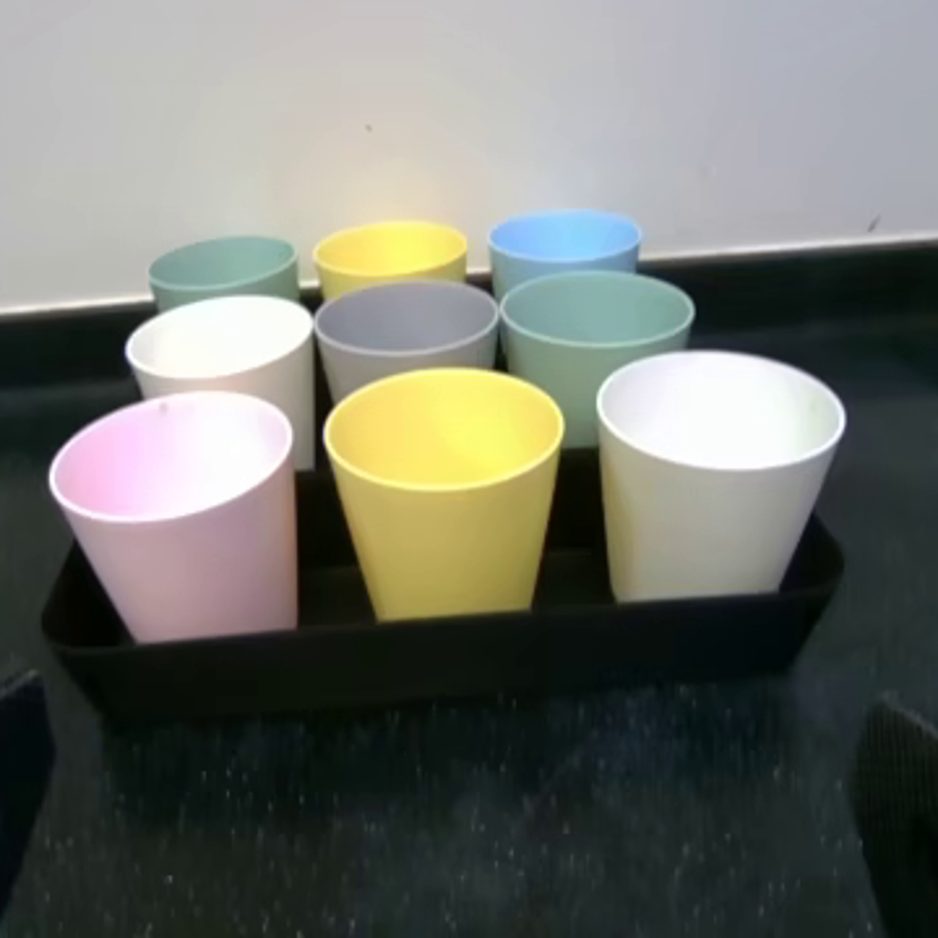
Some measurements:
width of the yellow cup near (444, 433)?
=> 6.6 cm
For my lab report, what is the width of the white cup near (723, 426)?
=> 6.8 cm
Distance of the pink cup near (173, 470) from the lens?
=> 30.0 cm
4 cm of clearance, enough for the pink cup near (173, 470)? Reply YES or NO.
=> NO
